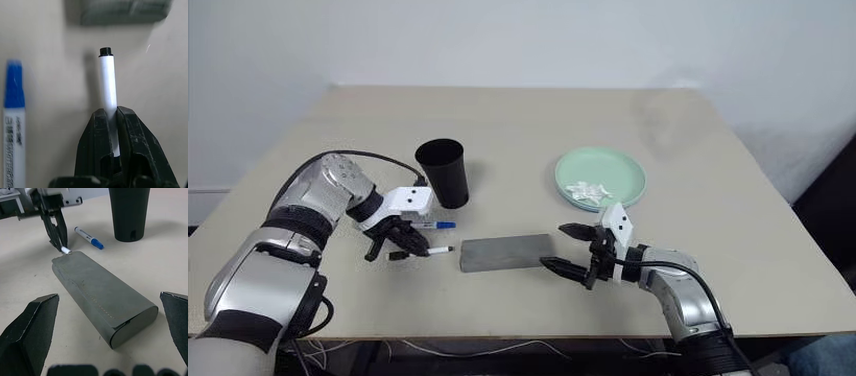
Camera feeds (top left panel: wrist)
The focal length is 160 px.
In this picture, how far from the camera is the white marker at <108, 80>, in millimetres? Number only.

94

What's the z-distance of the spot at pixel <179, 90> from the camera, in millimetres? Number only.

116

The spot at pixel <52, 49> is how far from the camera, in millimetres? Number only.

108

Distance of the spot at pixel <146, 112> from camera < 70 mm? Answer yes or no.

no

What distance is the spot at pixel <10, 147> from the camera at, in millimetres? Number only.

105

